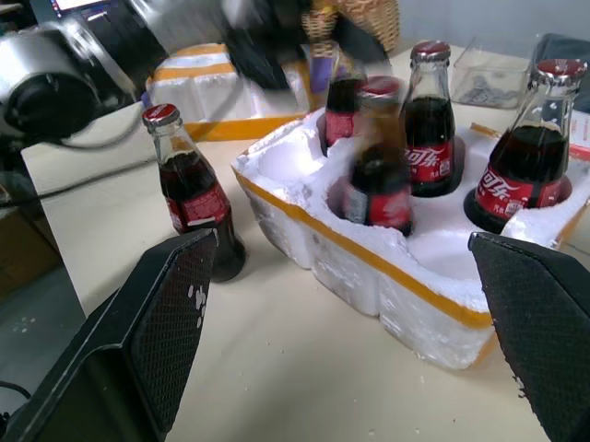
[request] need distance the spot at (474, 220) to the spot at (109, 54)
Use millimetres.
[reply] 302
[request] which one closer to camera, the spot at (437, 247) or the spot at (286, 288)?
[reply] spot at (437, 247)
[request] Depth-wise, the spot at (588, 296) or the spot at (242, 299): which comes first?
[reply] spot at (588, 296)
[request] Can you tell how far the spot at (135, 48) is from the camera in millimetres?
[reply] 269
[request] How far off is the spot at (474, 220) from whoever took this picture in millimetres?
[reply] 280
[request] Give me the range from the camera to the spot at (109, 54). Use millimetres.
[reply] 263
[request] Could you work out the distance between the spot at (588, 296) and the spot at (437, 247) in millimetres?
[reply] 220
